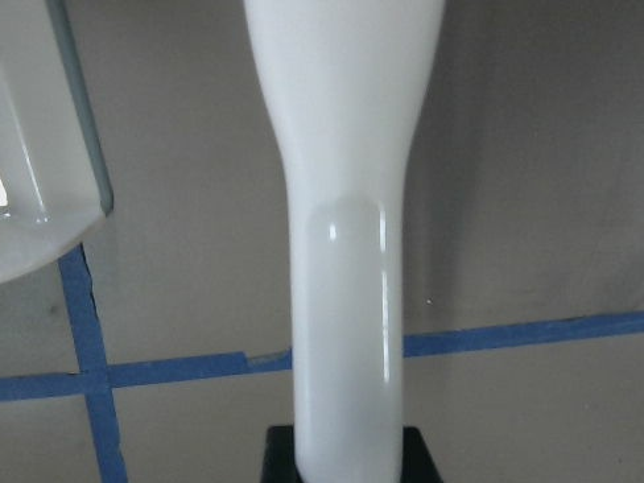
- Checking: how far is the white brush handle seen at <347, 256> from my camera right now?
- About 12 cm
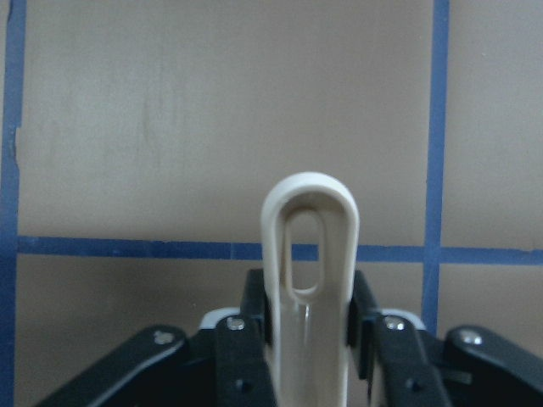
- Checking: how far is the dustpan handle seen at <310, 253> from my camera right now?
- About 23 cm
